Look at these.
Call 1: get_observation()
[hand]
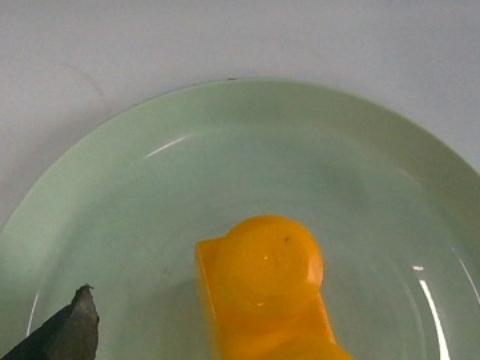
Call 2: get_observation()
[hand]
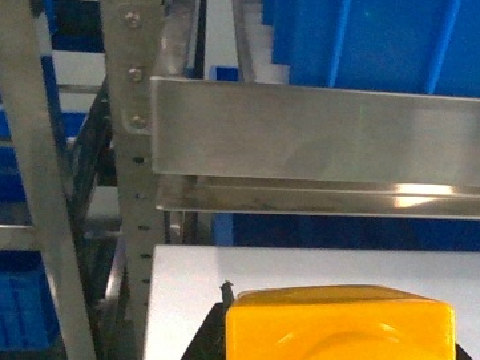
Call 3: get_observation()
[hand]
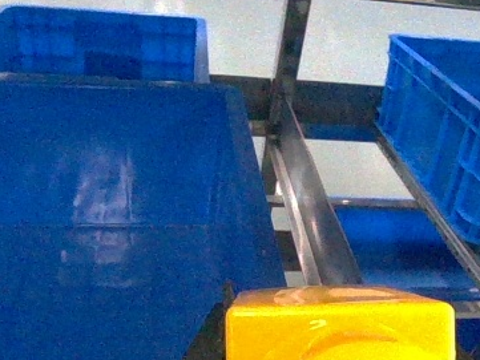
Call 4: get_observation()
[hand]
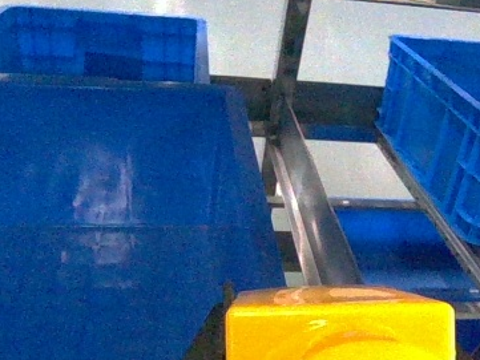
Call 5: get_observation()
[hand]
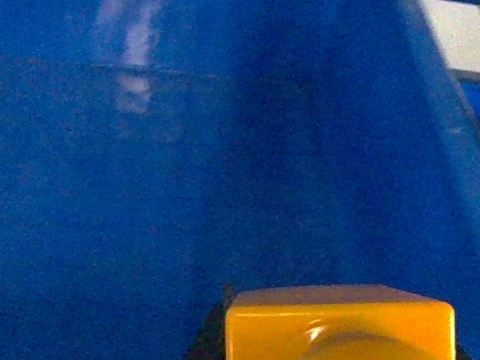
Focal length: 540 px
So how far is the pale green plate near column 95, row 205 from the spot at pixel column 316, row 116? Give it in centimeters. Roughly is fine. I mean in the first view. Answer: 9 centimetres.
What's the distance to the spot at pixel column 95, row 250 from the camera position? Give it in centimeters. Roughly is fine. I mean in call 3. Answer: 57 centimetres.
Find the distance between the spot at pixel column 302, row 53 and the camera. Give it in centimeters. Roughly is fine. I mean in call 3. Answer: 97 centimetres.
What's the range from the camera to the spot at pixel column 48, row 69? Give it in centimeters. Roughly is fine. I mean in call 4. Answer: 96 centimetres.
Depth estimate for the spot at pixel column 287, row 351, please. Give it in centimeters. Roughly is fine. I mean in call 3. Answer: 7 centimetres.
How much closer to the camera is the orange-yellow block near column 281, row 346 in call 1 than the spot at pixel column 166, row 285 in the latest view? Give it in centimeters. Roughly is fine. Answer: 26 centimetres.
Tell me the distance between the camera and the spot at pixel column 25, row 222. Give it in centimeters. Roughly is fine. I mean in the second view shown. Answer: 57 centimetres.
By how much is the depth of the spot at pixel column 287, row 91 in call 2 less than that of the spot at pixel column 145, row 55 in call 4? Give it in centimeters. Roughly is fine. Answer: 61 centimetres.
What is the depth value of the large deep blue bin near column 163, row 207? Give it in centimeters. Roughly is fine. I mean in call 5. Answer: 43 centimetres.
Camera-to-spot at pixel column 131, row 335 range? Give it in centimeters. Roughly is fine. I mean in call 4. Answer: 49 centimetres.
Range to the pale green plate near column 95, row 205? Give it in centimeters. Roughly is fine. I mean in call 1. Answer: 19 centimetres.
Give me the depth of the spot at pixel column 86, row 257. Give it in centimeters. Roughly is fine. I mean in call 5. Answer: 39 centimetres.
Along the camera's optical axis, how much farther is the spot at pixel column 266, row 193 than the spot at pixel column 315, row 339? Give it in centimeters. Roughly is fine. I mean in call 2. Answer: 33 centimetres.
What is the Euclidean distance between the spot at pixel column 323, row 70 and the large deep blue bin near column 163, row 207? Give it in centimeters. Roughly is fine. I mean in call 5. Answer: 20 centimetres.
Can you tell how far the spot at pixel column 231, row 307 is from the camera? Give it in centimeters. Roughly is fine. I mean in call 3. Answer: 7 centimetres.
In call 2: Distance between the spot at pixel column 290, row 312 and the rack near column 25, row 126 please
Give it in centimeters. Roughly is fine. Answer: 46 centimetres.
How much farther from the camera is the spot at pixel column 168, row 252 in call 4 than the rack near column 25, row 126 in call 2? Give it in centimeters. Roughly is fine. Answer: 10 centimetres.
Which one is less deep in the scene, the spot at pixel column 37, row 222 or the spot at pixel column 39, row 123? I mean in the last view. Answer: The spot at pixel column 37, row 222.
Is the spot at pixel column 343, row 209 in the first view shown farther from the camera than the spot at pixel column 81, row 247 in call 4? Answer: No.
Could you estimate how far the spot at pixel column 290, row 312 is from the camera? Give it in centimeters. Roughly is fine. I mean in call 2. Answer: 7 centimetres.
